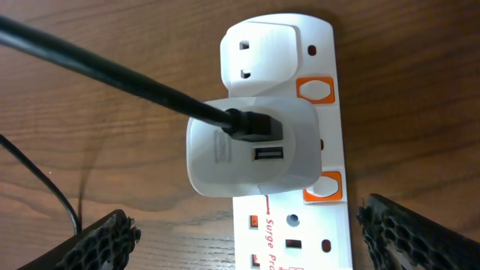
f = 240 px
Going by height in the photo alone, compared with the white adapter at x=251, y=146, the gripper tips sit lower.
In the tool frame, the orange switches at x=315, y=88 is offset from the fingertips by 4 cm to the right, 4 cm up and 7 cm forward.
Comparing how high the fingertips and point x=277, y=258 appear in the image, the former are higher.
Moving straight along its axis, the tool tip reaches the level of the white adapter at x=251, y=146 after 3 cm.
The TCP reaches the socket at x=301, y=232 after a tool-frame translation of 4 cm to the right, 4 cm down and 3 cm forward.
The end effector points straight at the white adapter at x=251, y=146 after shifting 1 cm to the right and 2 cm up.
